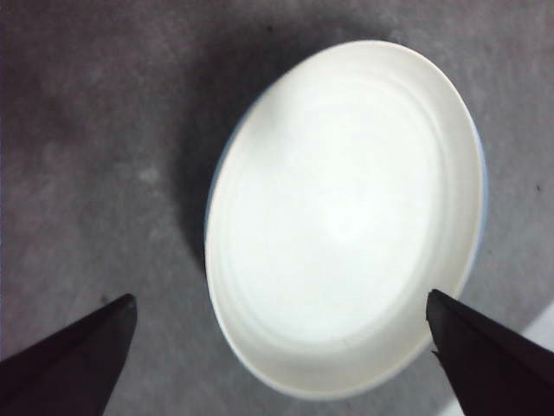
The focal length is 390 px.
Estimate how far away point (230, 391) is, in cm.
24.3
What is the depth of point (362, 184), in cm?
24.9
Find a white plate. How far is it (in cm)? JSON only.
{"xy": [347, 217], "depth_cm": 24.8}
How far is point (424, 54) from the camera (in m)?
0.263
